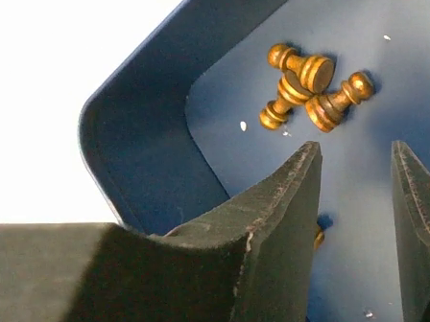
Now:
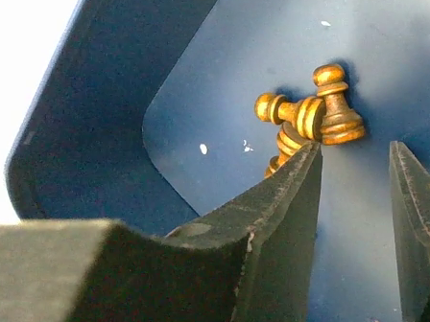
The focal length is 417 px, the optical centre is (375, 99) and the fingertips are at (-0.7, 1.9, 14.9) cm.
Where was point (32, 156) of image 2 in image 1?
[105, 100]
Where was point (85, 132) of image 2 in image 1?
[147, 89]
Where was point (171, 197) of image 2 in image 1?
[199, 163]
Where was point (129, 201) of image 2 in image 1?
[165, 160]
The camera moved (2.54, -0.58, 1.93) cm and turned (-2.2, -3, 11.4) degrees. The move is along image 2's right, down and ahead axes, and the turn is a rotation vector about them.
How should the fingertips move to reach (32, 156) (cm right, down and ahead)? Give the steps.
Same point in image 1: (105, 100)
Lens distortion: small
With the camera's turn undone = (105, 100) rotated by (2.2, 3, -11.4) degrees = (139, 134)
Disparity in x = 139 - 32 = 107 px
Pixels from centre = 139 - 375 = -236 px
Depth = (focal length × move right - pixels from centre × move ahead) / disparity = (417 × 2.54 - (-236) × 1.93) / 107 = (1059.18 - (-455.48)) / 107 = 1514.66 / 107 = 14.2 cm
Right of the camera ≈ -11.9 cm
Down from the camera ≈ 2.0 cm
Offset = (right, down, depth) - fingertips = (-11.9, 2.0, 14.2) - (-0.7, 1.9, 14.9) = (-11.2, 0.1, -0.7) cm
Between the fingers? no
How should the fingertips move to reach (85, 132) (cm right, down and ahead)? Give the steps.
Same point in image 1: (147, 89)
Lens distortion: small
With the camera's turn undone = (147, 89) rotated by (2.2, 3, -11.4) degrees = (175, 115)
Disparity in x = 175 - 85 = 90 px
Pixels from centre = 175 - 375 = -200 px
Depth = (focal length × move right - pixels from centre × move ahead) / disparity = (417 × 2.54 - (-200) × 1.93) / 90 = (1059.18 - (-386)) / 90 = 1445.18 / 90 = 16.1 cm
Right of the camera = (x - centre x) × depth / focal length = (85 - 375) × 16.1 / 417 = -11.2 cm
Down from the camera = (y - centre y) × depth / focal length = (132 - 99) × 16.1 / 417 = 1.3 cm
Offset = (right, down, depth) - fingertips = (-11.2, 1.3, 16.1) - (-0.7, 1.9, 14.9) = (-10.5, -0.6, 1.2) cm
Between the fingers? no
